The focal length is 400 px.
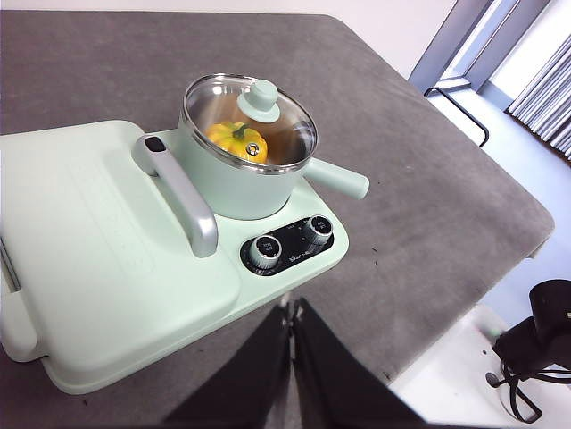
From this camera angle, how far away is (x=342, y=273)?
0.556 meters

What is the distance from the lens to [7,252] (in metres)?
0.337

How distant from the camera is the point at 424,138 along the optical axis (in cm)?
87.5

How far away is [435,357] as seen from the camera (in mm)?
593

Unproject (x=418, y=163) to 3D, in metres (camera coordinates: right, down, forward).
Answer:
(0.252, -0.103, 0.807)

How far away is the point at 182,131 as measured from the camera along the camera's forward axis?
434mm

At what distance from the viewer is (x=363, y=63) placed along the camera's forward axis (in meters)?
1.005

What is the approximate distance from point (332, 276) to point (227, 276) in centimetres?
20.2

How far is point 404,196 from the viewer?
72.4 centimetres

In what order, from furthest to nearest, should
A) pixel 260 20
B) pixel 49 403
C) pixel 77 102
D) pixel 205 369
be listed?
1. pixel 260 20
2. pixel 77 102
3. pixel 205 369
4. pixel 49 403

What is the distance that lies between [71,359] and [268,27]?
2.761 feet

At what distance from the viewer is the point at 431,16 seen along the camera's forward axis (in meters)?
1.511

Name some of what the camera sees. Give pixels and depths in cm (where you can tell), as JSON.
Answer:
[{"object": "glass lid", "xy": [215, 111]}, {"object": "yellow-orange pumpkin", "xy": [238, 142], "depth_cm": 42.4}, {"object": "small steamer", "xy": [242, 183], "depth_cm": 42.5}, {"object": "flat hinged griddle cover", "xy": [90, 232], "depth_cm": 35.9}]

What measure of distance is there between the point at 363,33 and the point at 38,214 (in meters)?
1.213

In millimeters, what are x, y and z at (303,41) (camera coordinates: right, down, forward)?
(27, -410, 962)

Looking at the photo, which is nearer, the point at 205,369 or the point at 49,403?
the point at 49,403

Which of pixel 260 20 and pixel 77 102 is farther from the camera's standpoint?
pixel 260 20

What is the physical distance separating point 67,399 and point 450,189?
69.7cm
